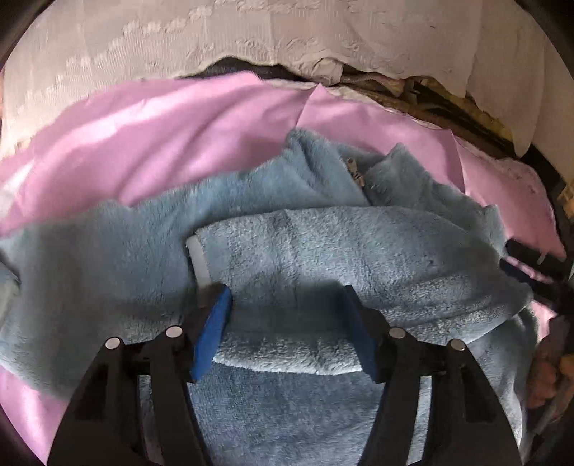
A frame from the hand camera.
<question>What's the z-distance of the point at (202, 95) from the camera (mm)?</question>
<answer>Somewhere near 272 mm.</answer>
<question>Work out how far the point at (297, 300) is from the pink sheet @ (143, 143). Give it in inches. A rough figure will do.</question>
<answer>I'd say 10 in.</answer>
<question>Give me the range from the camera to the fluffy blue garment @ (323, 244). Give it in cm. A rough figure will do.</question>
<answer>It's about 12 cm away.</answer>
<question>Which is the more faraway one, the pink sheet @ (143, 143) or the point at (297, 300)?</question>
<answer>The farther one is the pink sheet @ (143, 143).</answer>
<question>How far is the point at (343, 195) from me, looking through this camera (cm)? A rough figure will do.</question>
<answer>It's about 17 cm away.</answer>
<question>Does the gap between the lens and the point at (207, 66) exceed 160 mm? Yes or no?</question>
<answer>yes</answer>
